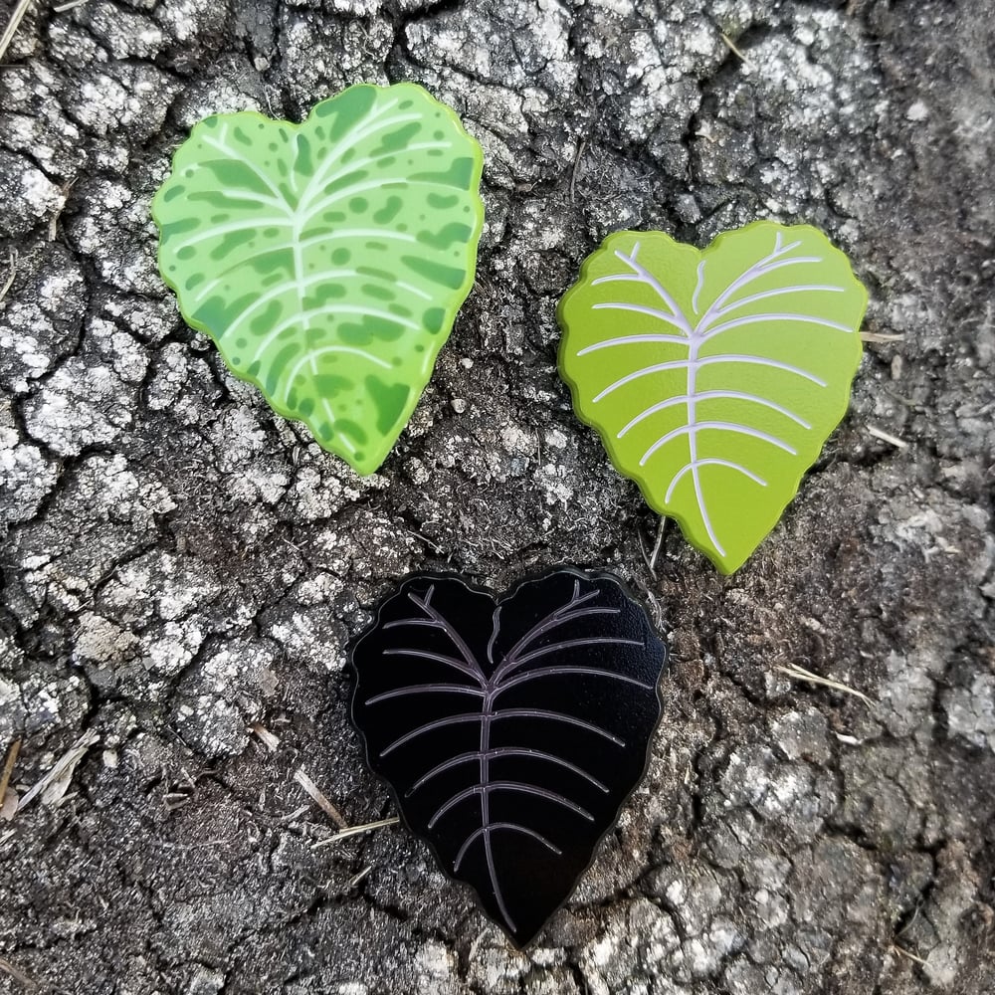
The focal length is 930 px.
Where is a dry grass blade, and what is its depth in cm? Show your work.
Position in the image: (824, 683)
Opposite edges: (775, 666), (876, 702)
Size in the image = √((876 − 775)² + (702 − 666)²) = 107 px
Physical size ≈ 1.1 cm
Depth = focal length × physical size / size in the image = 930 × 1.1 / 107 = 9.6 cm
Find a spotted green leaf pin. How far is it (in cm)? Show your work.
Position in the image: (328, 254)
Opposite edges: (322, 101), (358, 472)
Size in the image = √((358 − 322)² + (472 − 101)²) = 373 px
Physical size ≈ 3.4 cm
Depth = focal length × physical size / size in the image = 930 × 3.4 / 373 = 8.5 cm
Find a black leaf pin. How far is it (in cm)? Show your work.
Position in the image: (510, 726)
Opposite edges: (501, 595), (525, 944)
Size in the image = √((525 − 501)² + (944 − 595)²) = 350 px
Physical size ≈ 3.3 cm
Depth = focal length × physical size / size in the image = 930 × 3.3 / 350 = 8.8 cm
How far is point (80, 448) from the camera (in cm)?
8.7
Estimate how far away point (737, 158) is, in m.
0.097
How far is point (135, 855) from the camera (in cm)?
8.6
